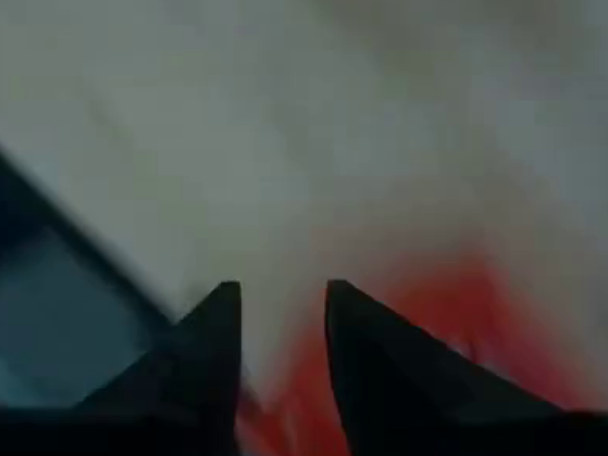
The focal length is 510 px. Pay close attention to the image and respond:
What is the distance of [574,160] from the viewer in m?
0.170

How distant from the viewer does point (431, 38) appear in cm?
15.7

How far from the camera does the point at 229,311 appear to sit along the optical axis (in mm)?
86

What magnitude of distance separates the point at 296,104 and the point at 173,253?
91mm

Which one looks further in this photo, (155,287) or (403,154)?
(155,287)

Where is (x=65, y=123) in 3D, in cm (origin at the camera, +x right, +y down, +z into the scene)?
(-9.8, -4.3, 19.7)

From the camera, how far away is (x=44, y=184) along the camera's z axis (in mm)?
216

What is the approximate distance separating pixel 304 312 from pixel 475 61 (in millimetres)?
122

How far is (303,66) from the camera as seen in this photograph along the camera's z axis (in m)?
0.168

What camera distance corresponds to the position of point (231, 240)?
0.214 meters

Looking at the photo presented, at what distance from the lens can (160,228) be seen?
0.217 meters

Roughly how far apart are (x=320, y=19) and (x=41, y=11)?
102 millimetres

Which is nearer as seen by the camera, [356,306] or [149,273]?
[356,306]

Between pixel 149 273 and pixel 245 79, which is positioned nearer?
pixel 245 79

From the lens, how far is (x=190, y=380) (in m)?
0.062

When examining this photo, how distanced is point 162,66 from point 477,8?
0.104 meters

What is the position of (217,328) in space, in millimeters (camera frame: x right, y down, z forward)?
(-14, 15, 78)
